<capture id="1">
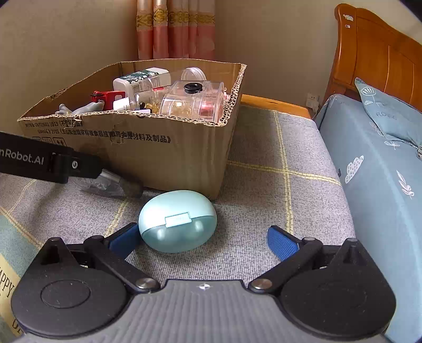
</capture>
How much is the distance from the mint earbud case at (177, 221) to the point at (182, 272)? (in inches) around 1.6 inches
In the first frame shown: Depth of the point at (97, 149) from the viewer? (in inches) around 6.0 inches
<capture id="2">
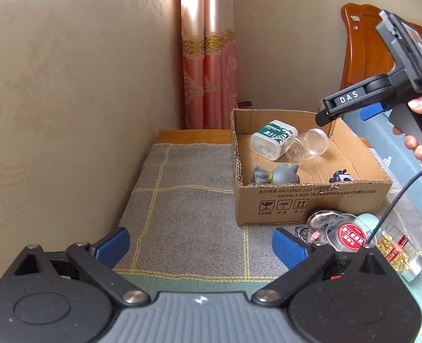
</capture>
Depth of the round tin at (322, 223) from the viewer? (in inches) around 11.3 inches
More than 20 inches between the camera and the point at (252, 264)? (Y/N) N
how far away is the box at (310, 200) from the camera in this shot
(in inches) around 11.2 inches
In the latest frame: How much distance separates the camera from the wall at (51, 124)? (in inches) around 7.2 inches
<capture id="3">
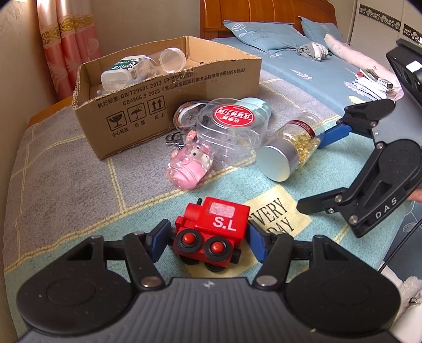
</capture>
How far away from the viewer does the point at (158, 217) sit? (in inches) around 6.6 inches
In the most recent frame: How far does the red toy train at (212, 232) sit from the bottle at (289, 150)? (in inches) around 4.0 inches
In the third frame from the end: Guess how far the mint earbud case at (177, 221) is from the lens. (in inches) around 4.7 inches
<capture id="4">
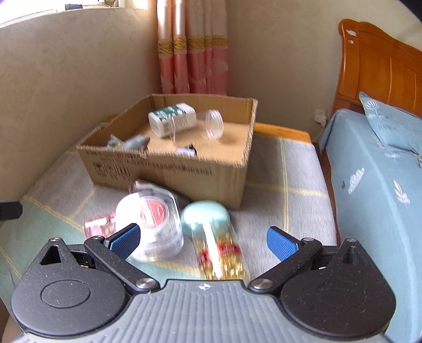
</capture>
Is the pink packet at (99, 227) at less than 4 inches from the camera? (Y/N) N
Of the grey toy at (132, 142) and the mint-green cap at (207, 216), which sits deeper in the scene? the grey toy
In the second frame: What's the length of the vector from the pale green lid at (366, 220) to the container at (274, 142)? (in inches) around 8.2 inches
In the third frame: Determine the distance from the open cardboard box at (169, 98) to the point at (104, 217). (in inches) around 5.7 inches
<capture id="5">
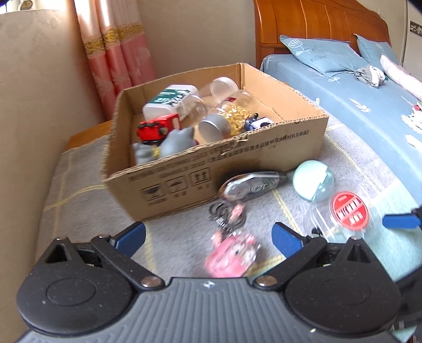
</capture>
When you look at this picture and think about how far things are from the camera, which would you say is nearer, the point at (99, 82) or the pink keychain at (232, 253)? the pink keychain at (232, 253)
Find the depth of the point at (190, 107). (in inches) around 12.1 inches
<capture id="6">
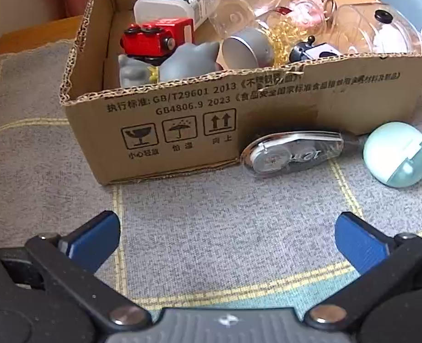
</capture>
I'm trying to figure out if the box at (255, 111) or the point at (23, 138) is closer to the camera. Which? the box at (255, 111)
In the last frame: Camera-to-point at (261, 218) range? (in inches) around 8.4 inches
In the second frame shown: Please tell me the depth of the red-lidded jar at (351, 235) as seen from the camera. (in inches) around 9.7 inches
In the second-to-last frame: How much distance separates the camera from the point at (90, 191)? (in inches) around 9.6 inches
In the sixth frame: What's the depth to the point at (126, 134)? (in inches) around 7.6 inches
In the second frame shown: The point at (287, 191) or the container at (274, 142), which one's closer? the point at (287, 191)
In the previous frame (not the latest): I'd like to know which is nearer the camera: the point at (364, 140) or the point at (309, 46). the point at (364, 140)
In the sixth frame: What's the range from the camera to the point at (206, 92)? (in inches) around 7.2 inches
